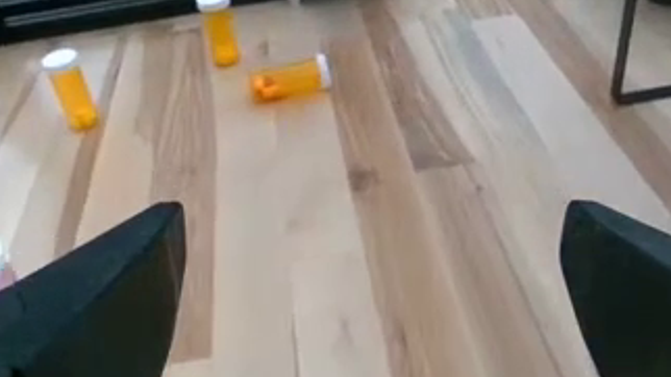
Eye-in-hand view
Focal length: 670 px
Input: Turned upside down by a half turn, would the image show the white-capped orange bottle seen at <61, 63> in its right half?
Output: yes
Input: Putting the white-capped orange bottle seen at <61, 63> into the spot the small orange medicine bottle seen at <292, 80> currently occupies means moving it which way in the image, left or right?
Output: right
